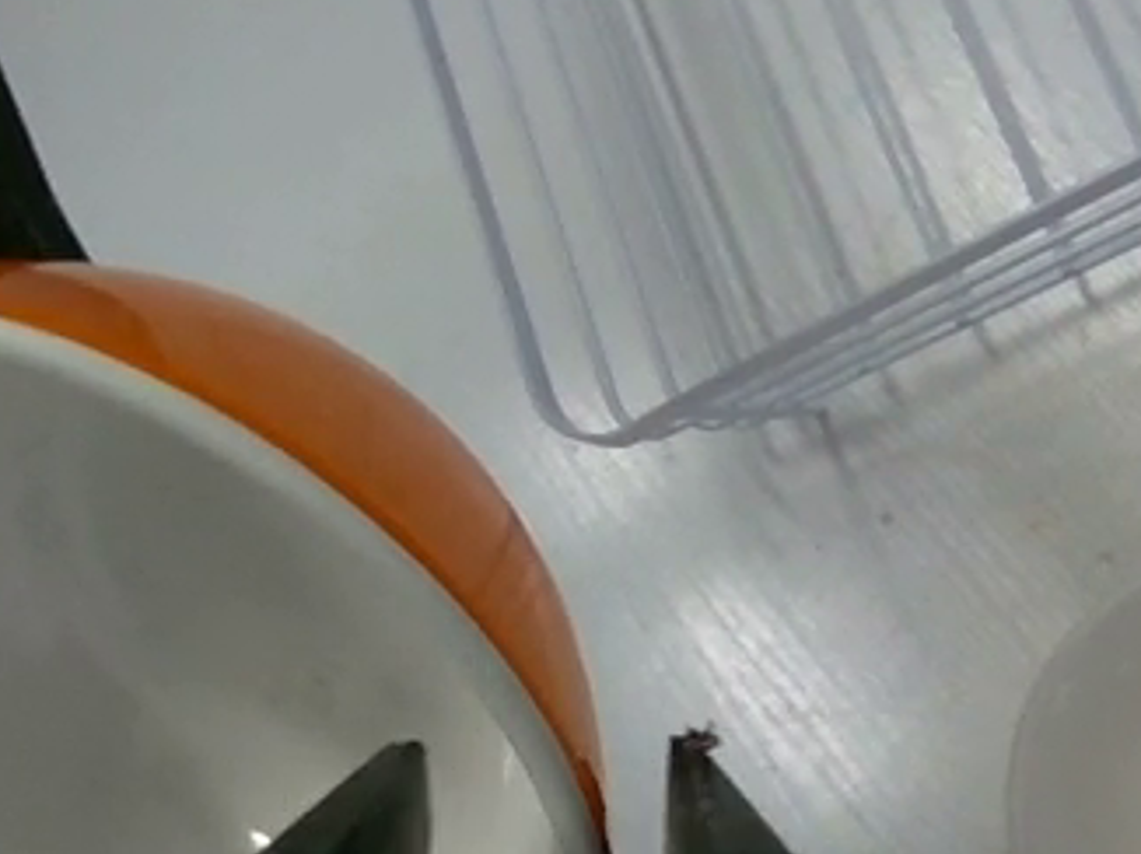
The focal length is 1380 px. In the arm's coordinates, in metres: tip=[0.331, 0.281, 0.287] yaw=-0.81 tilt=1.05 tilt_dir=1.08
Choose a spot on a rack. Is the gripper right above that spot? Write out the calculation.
Rack: at (838, 71)
Spot straight below the gripper: (1056, 751)
Gap right in the picture ≈ -0.058 m
Gap up in the picture ≈ 0.212 m
Picture right, in the arm's axes = (cos(yaw), sin(yaw)) = (cos(-0.81), sin(-0.81)) = (0.689, -0.724)
Picture up, in the arm's axes = (-sin(yaw), cos(yaw)) = (0.724, 0.689)
Move = gap right × picture right + gap up × picture up = -0.058 × (0.689, -0.724) + 0.212 × (0.724, 0.689) = (0.114, 0.188) m
Goal = tip + move = (0.331, 0.281) + (0.114, 0.188) = (0.445, 0.469) m
Length of the move = √(0.114² + 0.188²) = 0.220 m
Lined up (within 0.02 m)? 0.220 ≥ 0.02, so no
